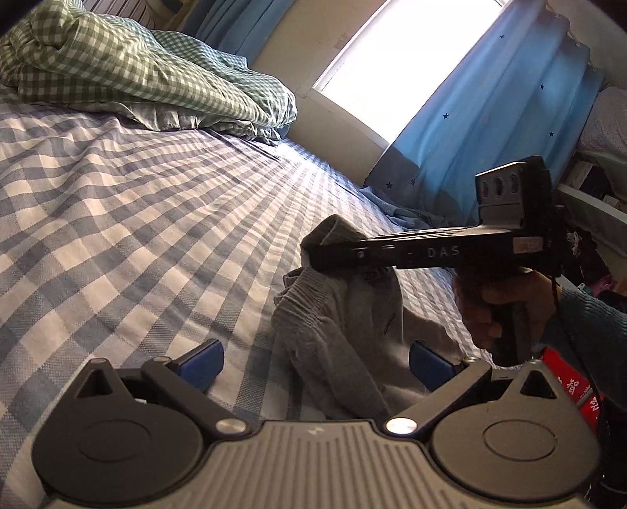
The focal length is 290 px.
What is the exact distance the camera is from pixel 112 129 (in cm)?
26.7

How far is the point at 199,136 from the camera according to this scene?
1.622 ft

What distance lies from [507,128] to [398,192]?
76.9 cm

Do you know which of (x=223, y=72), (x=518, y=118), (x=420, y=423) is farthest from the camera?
(x=518, y=118)

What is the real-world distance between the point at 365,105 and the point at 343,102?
0.115 meters

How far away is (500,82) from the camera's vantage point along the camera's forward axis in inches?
43.36

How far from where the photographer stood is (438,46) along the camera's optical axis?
1.113 metres

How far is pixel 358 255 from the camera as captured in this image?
18.0 cm

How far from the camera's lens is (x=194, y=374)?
105 mm

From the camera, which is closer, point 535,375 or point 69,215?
point 535,375

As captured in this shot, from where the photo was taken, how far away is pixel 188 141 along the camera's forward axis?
42.8 centimetres

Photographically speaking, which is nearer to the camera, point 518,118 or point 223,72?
point 223,72

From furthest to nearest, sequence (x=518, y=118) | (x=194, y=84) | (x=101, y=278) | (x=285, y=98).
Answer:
1. (x=518, y=118)
2. (x=285, y=98)
3. (x=194, y=84)
4. (x=101, y=278)

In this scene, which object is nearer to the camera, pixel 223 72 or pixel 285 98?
pixel 223 72

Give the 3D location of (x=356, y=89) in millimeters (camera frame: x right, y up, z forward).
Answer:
(207, 941, 1286)

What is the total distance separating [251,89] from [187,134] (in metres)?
0.368

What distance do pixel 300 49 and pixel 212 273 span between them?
141.1cm

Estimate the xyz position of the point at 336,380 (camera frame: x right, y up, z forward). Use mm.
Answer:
(11, -62, 157)

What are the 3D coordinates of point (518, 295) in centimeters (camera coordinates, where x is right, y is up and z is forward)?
(15.4, -1.9, 18.4)

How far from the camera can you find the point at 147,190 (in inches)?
9.74

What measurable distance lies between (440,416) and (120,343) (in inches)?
5.63

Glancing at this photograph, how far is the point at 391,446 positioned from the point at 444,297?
2.361 ft

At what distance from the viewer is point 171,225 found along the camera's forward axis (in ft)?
0.756
